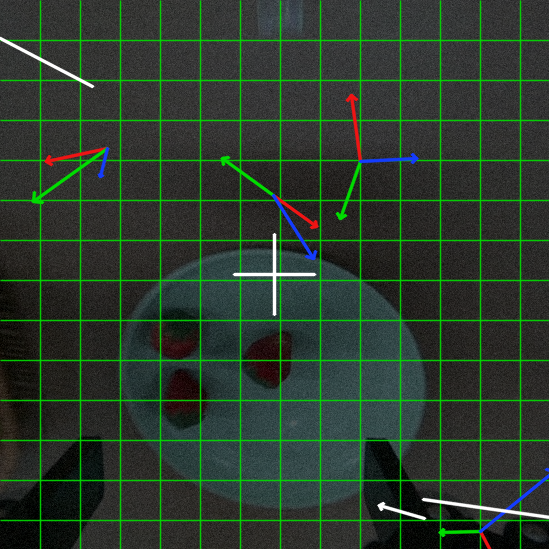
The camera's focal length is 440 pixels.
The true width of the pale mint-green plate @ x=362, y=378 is 19.8 centimetres.
